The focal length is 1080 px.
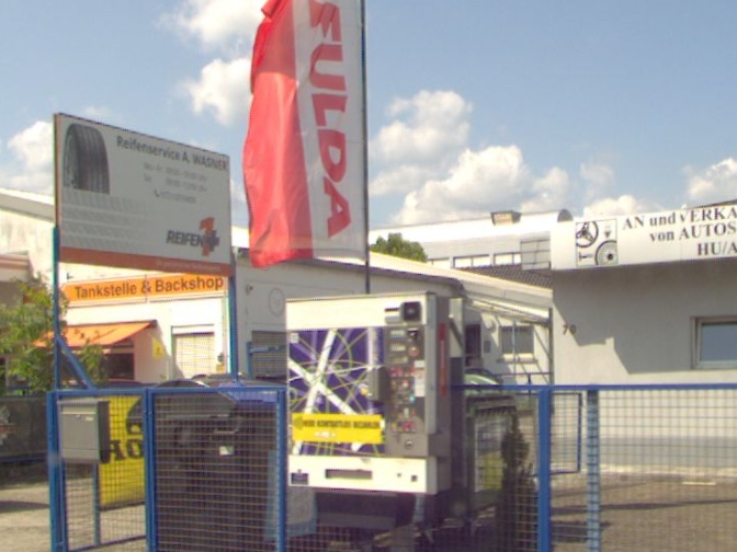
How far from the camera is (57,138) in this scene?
7.70 m

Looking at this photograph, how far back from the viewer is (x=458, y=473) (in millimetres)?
5914

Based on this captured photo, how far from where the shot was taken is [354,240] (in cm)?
1114

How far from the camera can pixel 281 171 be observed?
35.9ft

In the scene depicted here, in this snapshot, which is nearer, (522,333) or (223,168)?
(223,168)

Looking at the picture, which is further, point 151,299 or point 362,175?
point 151,299

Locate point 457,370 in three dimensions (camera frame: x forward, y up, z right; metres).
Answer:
(5.99, -0.51, 0.50)

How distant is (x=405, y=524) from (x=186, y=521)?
1.77 meters

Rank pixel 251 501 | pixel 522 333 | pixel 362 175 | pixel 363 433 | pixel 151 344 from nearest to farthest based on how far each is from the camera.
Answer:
1. pixel 363 433
2. pixel 251 501
3. pixel 362 175
4. pixel 151 344
5. pixel 522 333

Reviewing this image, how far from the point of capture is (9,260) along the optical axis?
32.0 meters

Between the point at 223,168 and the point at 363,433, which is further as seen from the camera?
the point at 223,168

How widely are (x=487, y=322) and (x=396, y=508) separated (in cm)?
3223

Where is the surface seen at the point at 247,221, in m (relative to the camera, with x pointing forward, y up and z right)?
(10.94, 0.51, -1.21)

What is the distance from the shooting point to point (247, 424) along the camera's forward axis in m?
6.95

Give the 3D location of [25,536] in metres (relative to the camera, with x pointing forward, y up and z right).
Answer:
(9.97, -2.35, -3.22)

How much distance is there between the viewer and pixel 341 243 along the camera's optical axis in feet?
35.9

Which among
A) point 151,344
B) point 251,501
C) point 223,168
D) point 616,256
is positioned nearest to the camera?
point 251,501

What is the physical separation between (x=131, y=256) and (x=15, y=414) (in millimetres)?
9571

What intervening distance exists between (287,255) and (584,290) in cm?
608

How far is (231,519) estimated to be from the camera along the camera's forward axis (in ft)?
21.8

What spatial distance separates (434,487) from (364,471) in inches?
16.3

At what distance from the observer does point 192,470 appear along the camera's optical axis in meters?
6.94

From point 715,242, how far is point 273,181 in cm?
607
